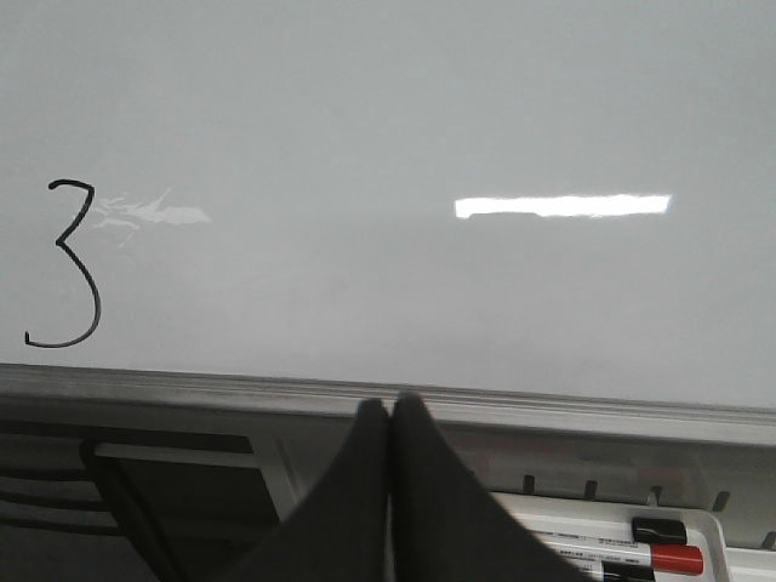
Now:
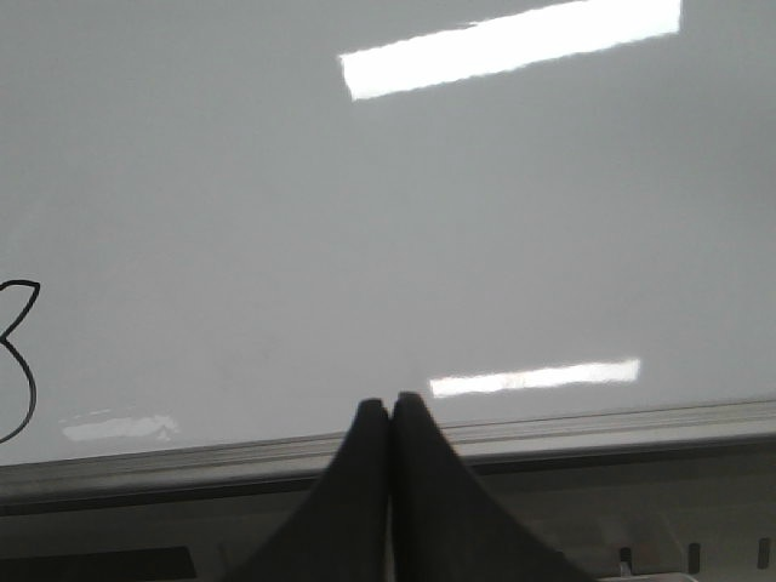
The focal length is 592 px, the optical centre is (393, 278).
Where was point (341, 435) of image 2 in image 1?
[404, 386]
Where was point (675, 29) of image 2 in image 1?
out of view
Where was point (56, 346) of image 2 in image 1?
[116, 257]
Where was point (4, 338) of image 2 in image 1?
[62, 242]
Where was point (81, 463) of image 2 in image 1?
[151, 375]
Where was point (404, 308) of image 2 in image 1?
[482, 268]
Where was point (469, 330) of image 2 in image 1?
[550, 300]
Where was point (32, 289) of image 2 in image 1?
[85, 191]
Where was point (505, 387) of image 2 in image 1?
[578, 362]
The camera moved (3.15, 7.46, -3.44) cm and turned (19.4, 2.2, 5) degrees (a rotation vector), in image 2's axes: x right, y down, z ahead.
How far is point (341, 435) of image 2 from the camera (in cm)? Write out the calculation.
In image 1: (404, 386)
Lens distortion: small
With the camera's turn undone = (404, 386) rotated by (-19.4, -2.2, -5) degrees = (401, 615)
Shift in y = 615 - 435 = 180 px
Pixels from centre = 615 - 278 = 337 px
Depth = (focal length × move down - pixels from centre × move ahead) / shift = (592 × 7.46 - 337 × (-3.44)) / 180 = (4416.32 - (-1159.28)) / 180 = 5575.6 / 180 = 31.0 cm
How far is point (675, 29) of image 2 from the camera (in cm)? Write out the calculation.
In image 1: out of view, so can't triangulate
Depth by eye ≈ 31.8 cm
